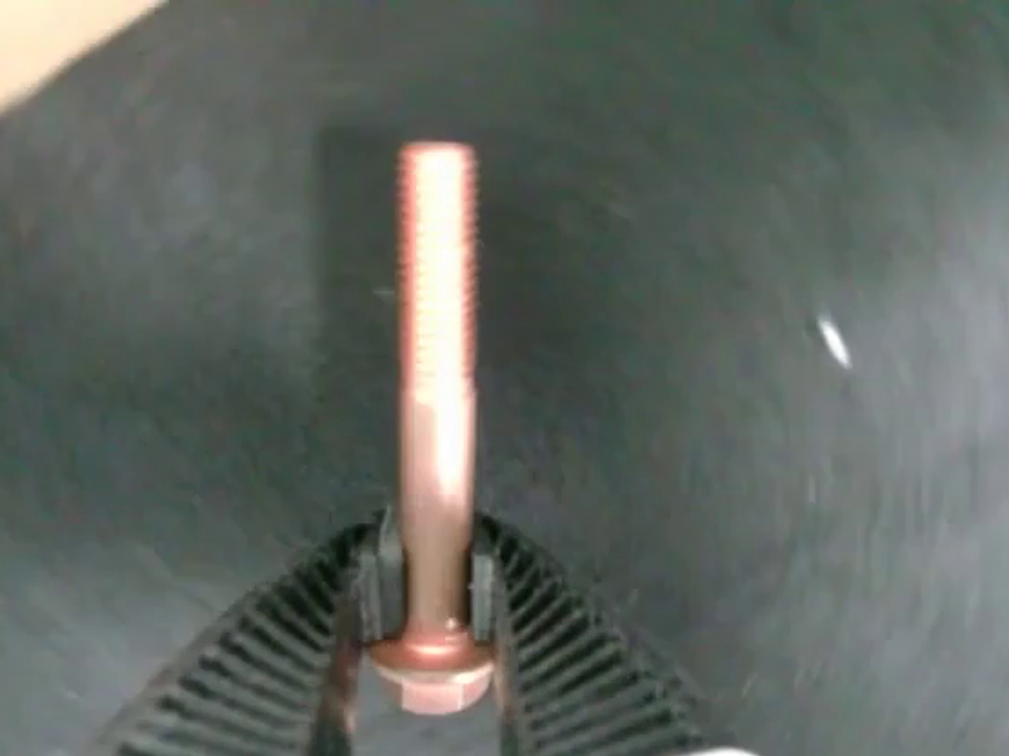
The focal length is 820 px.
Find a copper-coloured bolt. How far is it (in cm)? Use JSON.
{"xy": [437, 667], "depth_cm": 11.7}
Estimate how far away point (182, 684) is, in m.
0.089
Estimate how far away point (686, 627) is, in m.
0.142
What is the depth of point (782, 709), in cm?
14.8
